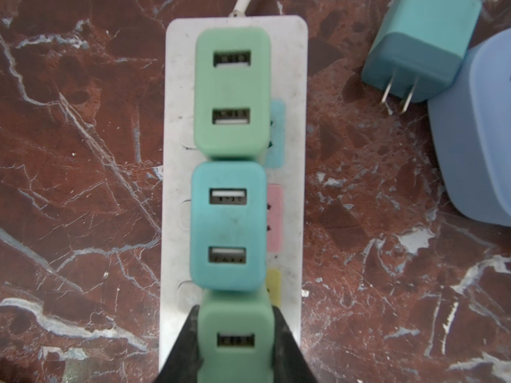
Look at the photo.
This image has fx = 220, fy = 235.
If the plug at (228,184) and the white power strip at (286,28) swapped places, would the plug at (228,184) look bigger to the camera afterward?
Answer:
no
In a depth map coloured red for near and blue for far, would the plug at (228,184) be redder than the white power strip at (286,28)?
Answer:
yes
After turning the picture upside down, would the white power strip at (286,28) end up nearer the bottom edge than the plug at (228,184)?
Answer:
yes
